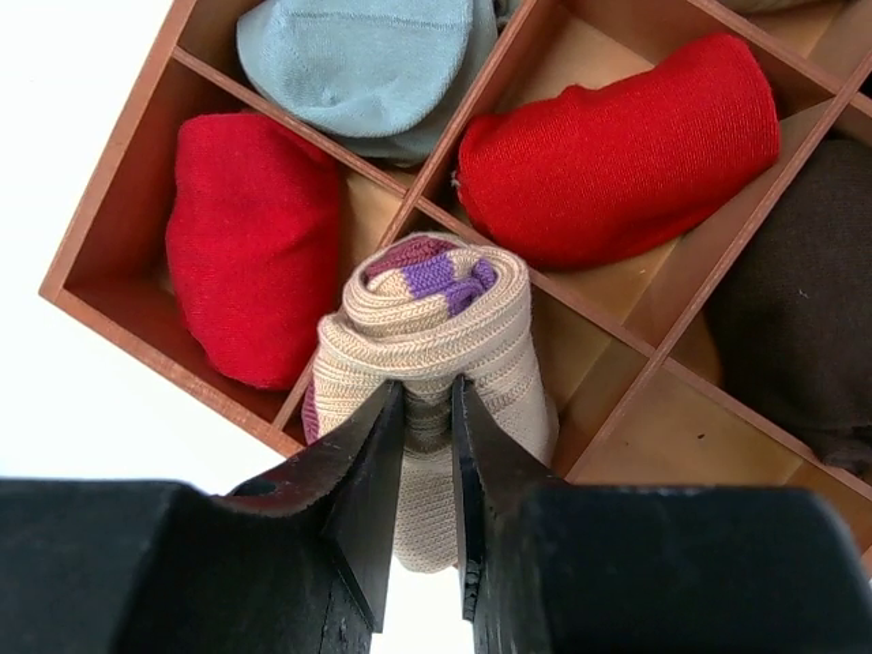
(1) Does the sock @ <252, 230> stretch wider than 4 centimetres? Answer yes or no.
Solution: Yes
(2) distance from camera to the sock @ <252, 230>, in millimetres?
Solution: I'd estimate 164 millimetres.
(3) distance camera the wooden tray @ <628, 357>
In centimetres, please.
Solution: About 16.9 centimetres from the camera.
